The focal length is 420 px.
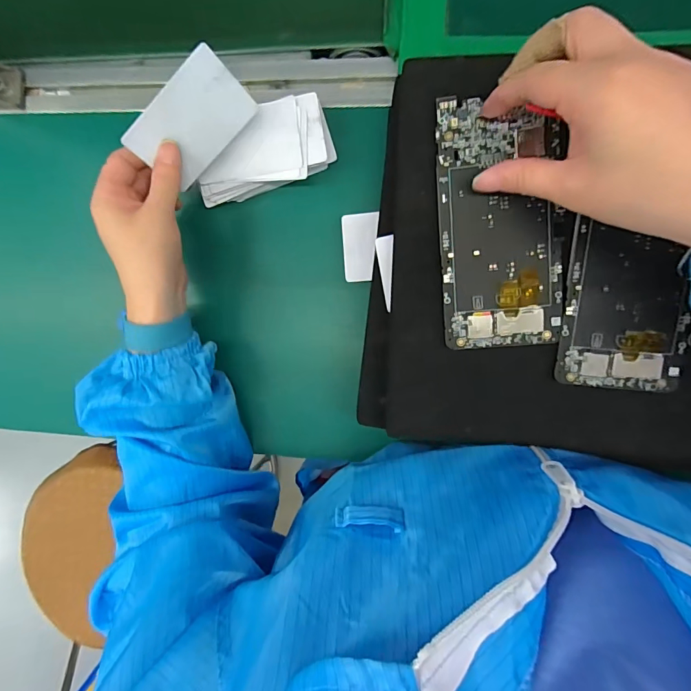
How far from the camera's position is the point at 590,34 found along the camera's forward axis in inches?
8.11

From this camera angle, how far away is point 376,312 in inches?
12.11

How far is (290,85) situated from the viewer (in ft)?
1.179

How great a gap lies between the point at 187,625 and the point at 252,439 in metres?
0.155

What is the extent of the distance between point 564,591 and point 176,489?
0.248 metres

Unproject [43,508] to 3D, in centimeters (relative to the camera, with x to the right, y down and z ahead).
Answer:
(-49.1, 26.4, 64.9)

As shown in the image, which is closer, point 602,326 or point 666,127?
point 666,127

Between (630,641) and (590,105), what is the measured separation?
231 mm

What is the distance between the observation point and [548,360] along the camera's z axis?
0.940ft

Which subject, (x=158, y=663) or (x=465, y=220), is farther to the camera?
(x=465, y=220)

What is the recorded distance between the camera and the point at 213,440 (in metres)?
0.329

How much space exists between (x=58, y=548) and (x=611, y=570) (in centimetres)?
78.6

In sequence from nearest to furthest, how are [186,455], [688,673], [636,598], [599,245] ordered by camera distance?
[688,673] → [636,598] → [599,245] → [186,455]

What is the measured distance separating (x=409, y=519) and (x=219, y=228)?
277 millimetres

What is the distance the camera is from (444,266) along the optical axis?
0.914 ft

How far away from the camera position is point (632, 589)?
0.202 m

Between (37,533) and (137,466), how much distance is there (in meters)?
0.552

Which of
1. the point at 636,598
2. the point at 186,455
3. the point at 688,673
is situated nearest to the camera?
the point at 688,673

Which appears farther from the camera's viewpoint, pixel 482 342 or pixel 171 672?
pixel 482 342

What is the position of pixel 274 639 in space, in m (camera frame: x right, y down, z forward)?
(-0.035, 0.139, 0.200)

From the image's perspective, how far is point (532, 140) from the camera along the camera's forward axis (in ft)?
0.859

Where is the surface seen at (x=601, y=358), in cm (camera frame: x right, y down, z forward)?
(16.0, 0.8, 28.0)

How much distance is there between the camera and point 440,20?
32.4cm
